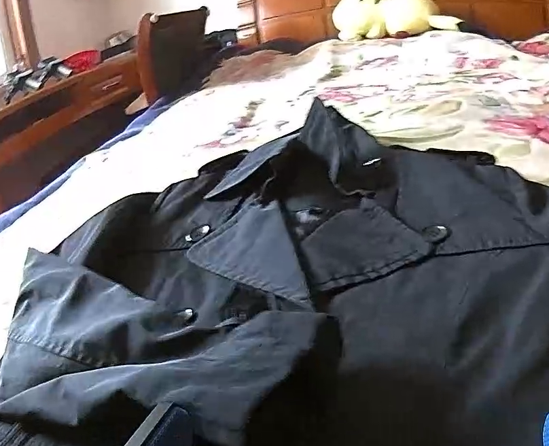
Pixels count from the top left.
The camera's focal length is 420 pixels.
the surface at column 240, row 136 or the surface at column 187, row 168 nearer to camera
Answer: In this photo, of the surface at column 240, row 136 and the surface at column 187, row 168, the one closer to the camera is the surface at column 187, row 168.
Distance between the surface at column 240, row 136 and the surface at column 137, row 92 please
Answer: A straight line from the surface at column 240, row 136 to the surface at column 137, row 92 would be 127.1 cm long.
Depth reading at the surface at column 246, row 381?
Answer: The estimated depth of the surface at column 246, row 381 from the camera is 17.3 cm.
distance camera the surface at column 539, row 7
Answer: The camera is separated from the surface at column 539, row 7 by 135.2 cm.
